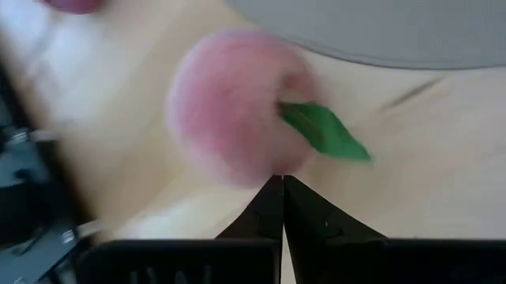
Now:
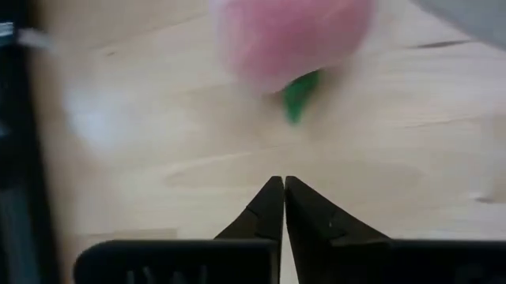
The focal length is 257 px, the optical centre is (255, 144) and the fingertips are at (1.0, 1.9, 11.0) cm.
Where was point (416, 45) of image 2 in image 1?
[390, 102]
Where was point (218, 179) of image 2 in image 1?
out of view
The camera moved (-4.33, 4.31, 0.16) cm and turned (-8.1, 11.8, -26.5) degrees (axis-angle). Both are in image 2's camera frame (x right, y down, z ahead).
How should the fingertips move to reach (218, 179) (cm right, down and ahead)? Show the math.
Same point in image 1: out of view, so can't triangulate
Estimated depth ≈ 19.3 cm
Right of the camera = (x - centre x) · depth / focal length = (218 - 255) · 19.3 / 257 = -2.8 cm
Down from the camera = (y - centre y) · depth / focal length = (179 - 144) · 19.3 / 257 = 2.6 cm
From the fingertips = (right, down, depth) - fingertips = (-2.8, 2.6, 19.3) - (1.0, 1.9, 11.0) = (-3.8, 0.7, 8.3) cm
Is that point where the fingertips would close? no
